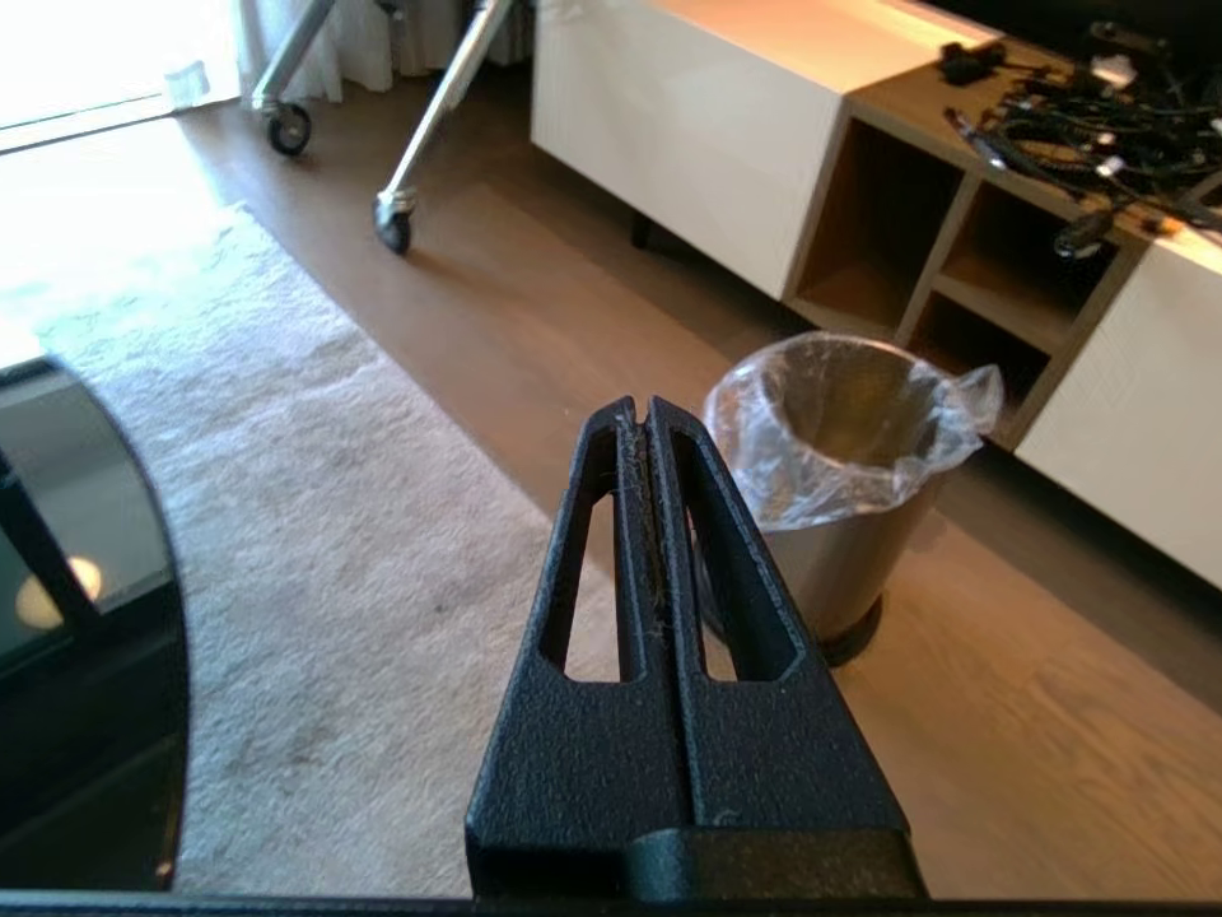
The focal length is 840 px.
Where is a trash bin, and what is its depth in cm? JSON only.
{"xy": [843, 424], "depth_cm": 86.9}
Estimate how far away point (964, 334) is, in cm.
111.6
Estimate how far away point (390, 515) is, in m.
1.034
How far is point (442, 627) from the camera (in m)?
0.928
